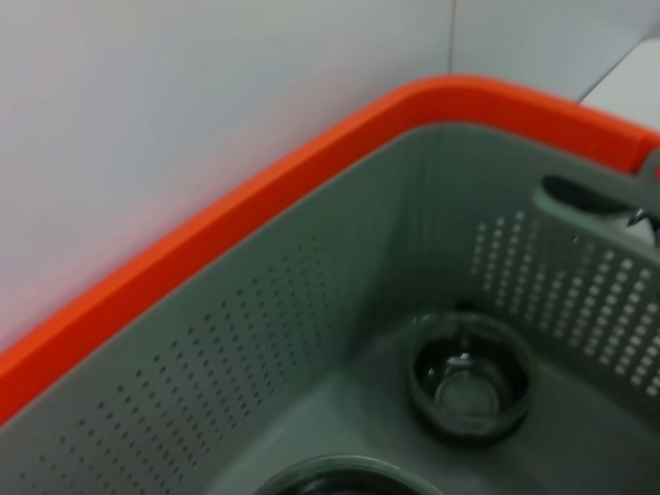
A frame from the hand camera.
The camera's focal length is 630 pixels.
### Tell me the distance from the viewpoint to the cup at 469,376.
15.7 inches

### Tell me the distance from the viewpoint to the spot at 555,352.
15.8 inches

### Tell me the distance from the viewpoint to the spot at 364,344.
17.0 inches

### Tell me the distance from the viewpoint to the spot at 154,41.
9.2 inches

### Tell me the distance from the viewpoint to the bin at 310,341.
15.1 inches

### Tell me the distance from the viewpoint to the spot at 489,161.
13.5 inches

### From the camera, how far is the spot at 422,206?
14.8 inches

